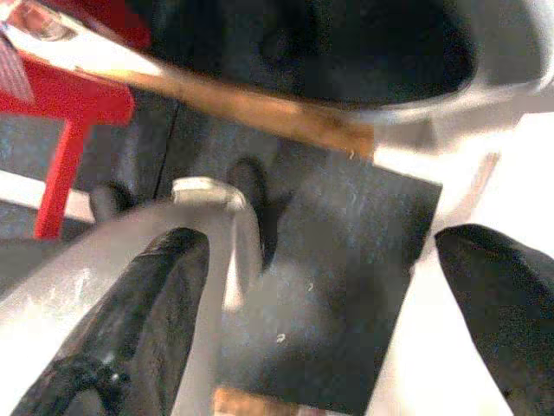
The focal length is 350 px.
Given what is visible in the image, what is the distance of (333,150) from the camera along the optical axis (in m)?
0.61

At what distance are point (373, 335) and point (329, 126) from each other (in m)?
0.38

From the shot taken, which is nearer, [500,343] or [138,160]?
[500,343]

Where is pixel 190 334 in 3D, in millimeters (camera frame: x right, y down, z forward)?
(-21, 32, 84)

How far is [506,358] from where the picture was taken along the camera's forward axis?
0.07 m

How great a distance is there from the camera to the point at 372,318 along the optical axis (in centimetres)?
62.2

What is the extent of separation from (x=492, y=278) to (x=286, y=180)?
0.55 metres

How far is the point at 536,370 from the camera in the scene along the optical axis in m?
0.07

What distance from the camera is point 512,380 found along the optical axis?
7.2 cm

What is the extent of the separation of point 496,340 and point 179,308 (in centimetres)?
6.9

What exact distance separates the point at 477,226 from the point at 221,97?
0.56m

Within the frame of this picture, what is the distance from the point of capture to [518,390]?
71mm

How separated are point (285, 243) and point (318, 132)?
20.6 cm

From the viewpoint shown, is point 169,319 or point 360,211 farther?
point 360,211

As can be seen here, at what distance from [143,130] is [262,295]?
0.35 m

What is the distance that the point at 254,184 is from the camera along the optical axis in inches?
24.06

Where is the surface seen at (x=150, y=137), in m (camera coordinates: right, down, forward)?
(-0.217, -0.114, 0.599)

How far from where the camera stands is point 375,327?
2.039ft

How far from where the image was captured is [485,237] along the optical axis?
81 millimetres

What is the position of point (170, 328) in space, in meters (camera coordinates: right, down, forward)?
(-0.021, 0.025, 0.070)

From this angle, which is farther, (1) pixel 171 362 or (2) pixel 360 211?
(2) pixel 360 211
